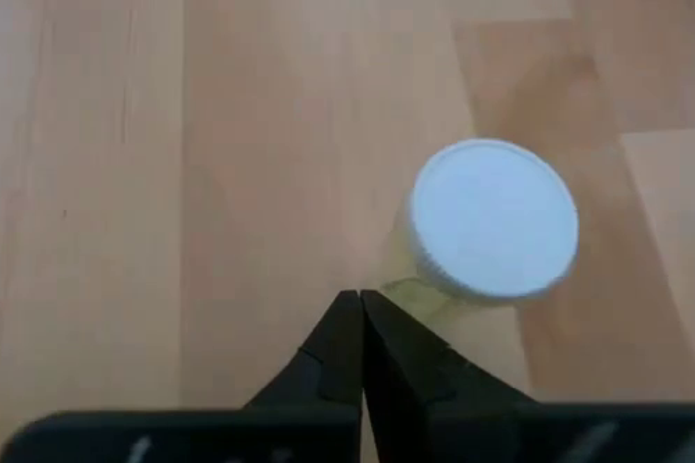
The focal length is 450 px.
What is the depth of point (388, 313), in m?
0.092
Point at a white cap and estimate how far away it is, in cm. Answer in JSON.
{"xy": [492, 210], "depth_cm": 6.9}
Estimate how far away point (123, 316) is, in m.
0.122
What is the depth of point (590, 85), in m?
0.152
